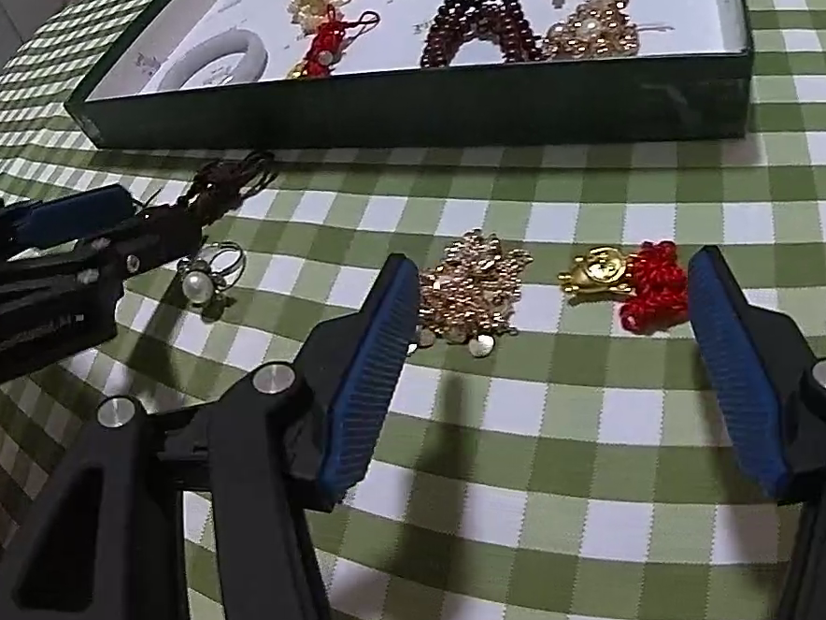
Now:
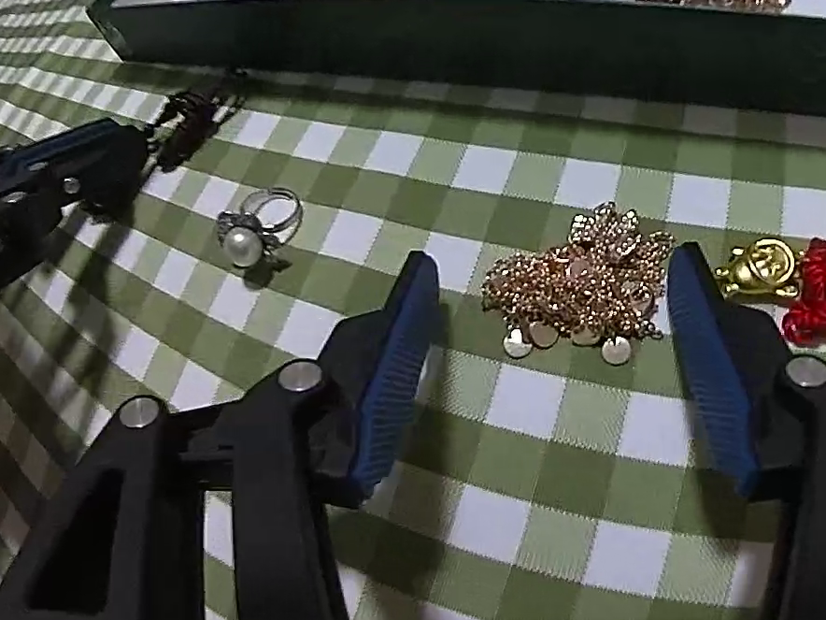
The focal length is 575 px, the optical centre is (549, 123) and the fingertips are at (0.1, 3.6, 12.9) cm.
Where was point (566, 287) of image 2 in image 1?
[435, 297]
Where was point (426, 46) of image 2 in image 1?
[339, 118]
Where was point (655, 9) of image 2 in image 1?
[517, 68]
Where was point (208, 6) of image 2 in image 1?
[167, 96]
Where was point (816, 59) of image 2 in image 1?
[641, 93]
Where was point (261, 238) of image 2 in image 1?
[211, 280]
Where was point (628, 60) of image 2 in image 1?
[495, 113]
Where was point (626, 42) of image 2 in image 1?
[493, 99]
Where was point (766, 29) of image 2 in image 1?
[599, 73]
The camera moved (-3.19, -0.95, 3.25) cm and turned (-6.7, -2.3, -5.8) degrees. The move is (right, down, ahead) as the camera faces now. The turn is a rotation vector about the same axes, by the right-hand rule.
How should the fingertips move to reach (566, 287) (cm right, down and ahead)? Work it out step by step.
In image 1: (435, 297)
Lens distortion: small
With the camera's turn undone = (435, 297) rotated by (6.7, 2.3, 5.8) degrees = (448, 214)
Shift in x = 448 - 566 = -118 px
Pixels from centre = 448 - 549 = -101 px
Depth = (focal length · move right - pixels from centre · move ahead) / shift = (575 · (-3.19) - (-101) · 3.25) / (-118) = (-1834.25 - (-328.25)) / (-118) = -1506 / (-118) = 12.8 cm
Right of the camera = (x - centre x) · depth / focal length = (566 - 549) · 12.8 / 575 = 0.4 cm
Down from the camera = (y - centre y) · depth / focal length = (287 - 123) · 12.8 / 575 = 3.7 cm
From the fingertips = (right, down, depth) - fingertips = (0.4, 3.7, 12.8) - (0.1, 3.6, 12.9) = (0.3, 0.1, -0.1) cm
If I closed now, would that point be between the fingertips? yes
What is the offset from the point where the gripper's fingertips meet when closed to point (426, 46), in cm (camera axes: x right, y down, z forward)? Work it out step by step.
In image 1: (339, 118)
Lens distortion: too large to triangulate
Depth ≈ 16.6 cm
Right of the camera = (x - centre x) · depth / focal length = (426 - 549) · 16.6 / 575 = -3.6 cm
Down from the camera = (y - centre y) · depth / focal length = (46 - 123) · 16.6 / 575 = -2.2 cm
From the fingertips = (right, down, depth) - fingertips = (-3.6, -2.2, 16.6) - (0.1, 3.6, 12.9) = (-3.7, -5.8, 3.7) cm
If I closed now, would that point be between the fingertips? no
